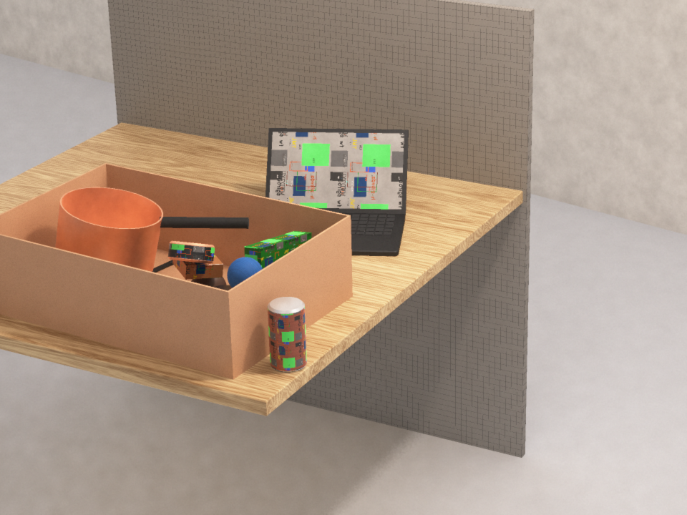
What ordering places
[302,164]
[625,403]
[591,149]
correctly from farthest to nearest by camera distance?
[591,149] > [625,403] > [302,164]

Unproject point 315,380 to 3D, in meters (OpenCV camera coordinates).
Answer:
(-0.069, 0.310, 4.356)

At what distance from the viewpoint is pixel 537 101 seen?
5558 mm

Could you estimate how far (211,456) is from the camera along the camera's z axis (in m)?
4.17

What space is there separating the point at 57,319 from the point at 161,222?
0.914 ft

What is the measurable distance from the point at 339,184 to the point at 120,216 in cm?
52.8

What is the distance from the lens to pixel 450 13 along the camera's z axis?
149.25 inches

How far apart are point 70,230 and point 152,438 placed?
108.6 centimetres

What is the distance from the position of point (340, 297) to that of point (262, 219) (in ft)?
0.77

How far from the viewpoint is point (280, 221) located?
11.149 feet

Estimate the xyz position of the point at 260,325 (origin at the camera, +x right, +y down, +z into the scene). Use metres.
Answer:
(-0.149, 0.122, 3.106)

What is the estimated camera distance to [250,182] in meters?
3.96

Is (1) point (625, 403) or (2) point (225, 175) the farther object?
(1) point (625, 403)

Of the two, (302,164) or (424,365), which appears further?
(424,365)

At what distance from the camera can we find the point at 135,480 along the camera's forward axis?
13.385 ft

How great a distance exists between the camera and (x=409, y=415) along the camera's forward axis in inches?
167.36

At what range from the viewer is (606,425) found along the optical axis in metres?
4.26
